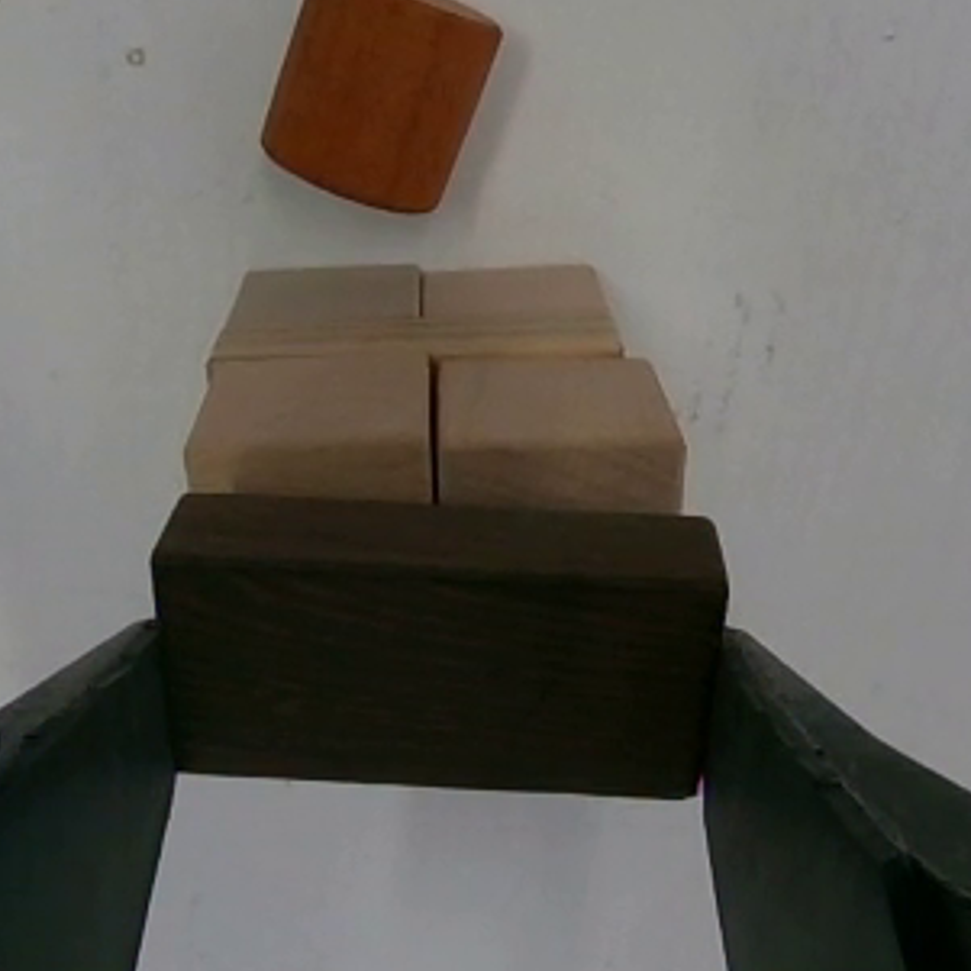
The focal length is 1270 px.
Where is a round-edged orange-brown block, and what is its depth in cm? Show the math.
Pixel: (382, 79)
Edge pixels: (288, 58), (468, 119)
Size in pixels = sqrt((468 - 288)^2 + (119 - 58)^2) = 190 px
True size: about 2.7 cm
Distance from the camera = focal length * true size / size in pixels = 1270 * 2.7 / 190 = 18.0 cm
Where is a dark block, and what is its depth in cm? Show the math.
Pixel: (346, 640)
Edge pixels: (165, 633), (713, 660)
Size in pixels = sqrt((713 - 165)^2 + (660 - 633)^2) = 549 px
True size: about 6.0 cm
Distance from the camera = focal length * true size / size in pixels = 1270 * 6.0 / 549 = 13.9 cm
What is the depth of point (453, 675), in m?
0.14
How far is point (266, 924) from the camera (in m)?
0.28
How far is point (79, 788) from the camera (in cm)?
11.2
